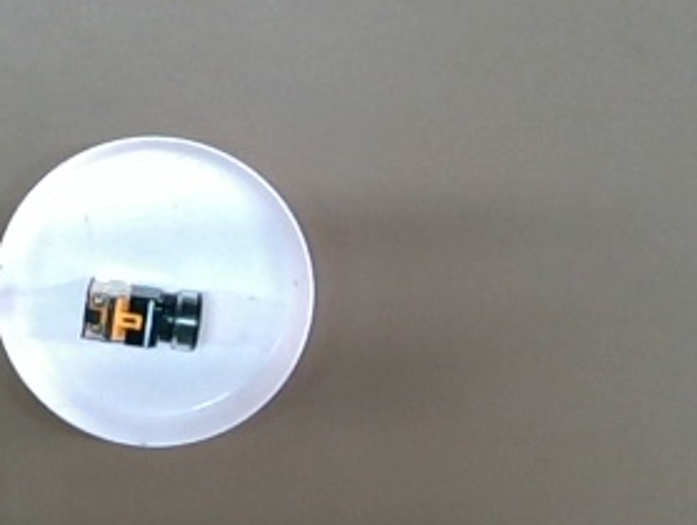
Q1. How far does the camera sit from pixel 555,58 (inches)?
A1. Looks like 22.8in.

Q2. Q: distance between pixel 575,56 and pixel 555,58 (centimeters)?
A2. Straight line: 1.2cm.

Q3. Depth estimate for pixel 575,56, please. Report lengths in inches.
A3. 22.9in from the camera.

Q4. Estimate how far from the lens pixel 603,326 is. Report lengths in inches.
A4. 24.3in, roughly.

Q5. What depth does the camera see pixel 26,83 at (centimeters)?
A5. Roughly 53.3cm from the viewpoint.

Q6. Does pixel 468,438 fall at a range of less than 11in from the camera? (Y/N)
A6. N

